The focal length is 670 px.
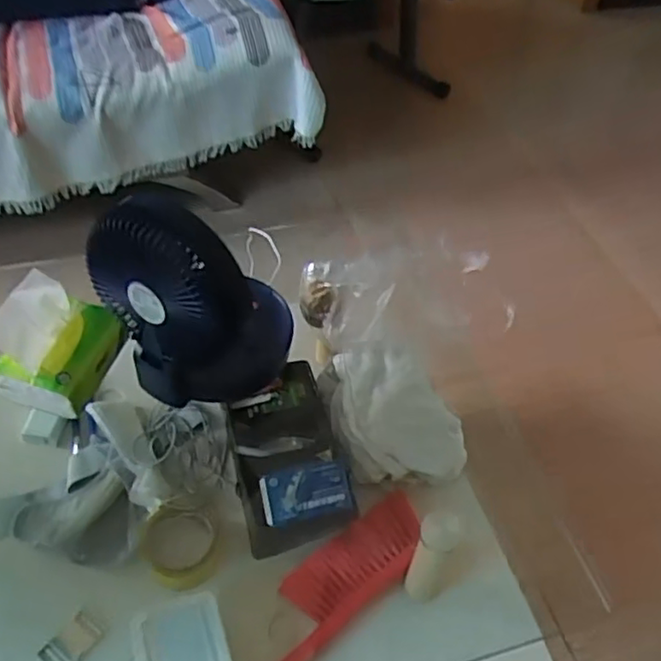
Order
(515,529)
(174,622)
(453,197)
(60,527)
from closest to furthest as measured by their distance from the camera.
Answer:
(174,622), (60,527), (515,529), (453,197)

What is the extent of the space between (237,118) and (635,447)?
3.775ft

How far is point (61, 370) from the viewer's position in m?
0.771

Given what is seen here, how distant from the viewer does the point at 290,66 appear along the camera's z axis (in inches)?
61.70

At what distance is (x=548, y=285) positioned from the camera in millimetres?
1378

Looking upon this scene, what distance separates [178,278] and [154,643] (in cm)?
41.0

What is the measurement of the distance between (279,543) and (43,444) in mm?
380

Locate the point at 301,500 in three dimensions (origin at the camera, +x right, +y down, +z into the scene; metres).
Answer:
(-0.035, 0.209, 0.827)

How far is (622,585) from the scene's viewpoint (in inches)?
45.74

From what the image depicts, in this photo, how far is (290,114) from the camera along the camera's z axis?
1634mm

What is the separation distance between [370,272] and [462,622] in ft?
1.482

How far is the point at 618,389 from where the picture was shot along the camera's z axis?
4.651ft

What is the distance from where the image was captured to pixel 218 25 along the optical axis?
161.2cm

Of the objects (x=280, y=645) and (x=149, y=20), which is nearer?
(x=280, y=645)

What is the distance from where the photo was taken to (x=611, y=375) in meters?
1.426

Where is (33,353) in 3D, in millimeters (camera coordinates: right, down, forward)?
(-340, 27, 768)

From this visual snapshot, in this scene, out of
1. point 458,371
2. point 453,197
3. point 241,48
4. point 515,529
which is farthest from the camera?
point 453,197

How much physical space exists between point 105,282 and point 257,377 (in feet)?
0.725

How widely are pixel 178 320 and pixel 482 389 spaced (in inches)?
32.08

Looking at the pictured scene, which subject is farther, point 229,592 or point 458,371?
point 458,371

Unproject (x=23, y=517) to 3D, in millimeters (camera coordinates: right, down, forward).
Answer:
(-411, 251, 897)

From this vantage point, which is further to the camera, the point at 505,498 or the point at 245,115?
the point at 245,115

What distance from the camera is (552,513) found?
1.233m
